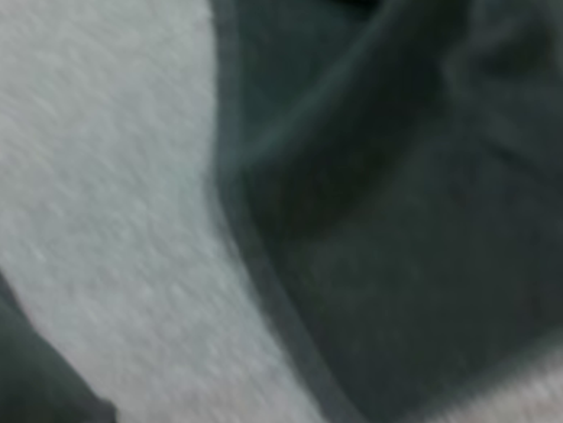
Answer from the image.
Q1. Please give distance of the towel at (476,177) from the surface at (549,197). Measure in millimetres. No need to be exact. Format: JSON
A1. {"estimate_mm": 38}

Q2. Please give distance of the surface at (447,326) from the surface at (200,378). Measure in millimetres. No need to be exact. Format: JSON
A2. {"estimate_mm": 119}

Q3. Please give distance of the surface at (31,228) from the surface at (15,7). Measure in millimetres. No need to be exact. Format: JSON
A3. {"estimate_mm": 125}

